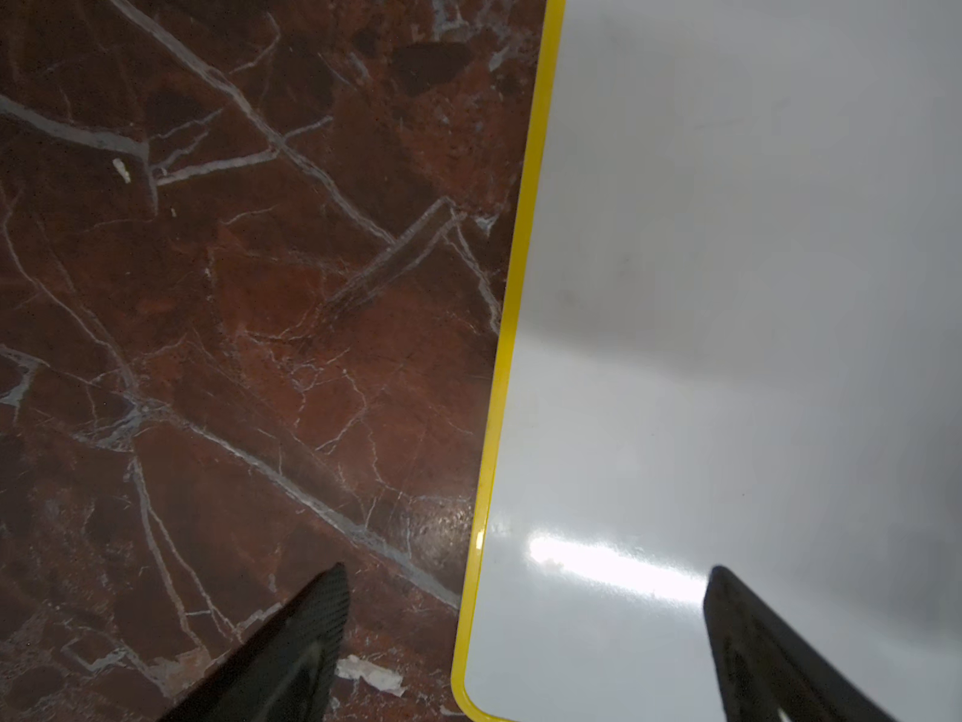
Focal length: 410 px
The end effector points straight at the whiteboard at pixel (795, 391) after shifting 98 millimeters right and 15 millimeters up.
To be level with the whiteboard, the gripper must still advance 61 millimeters.
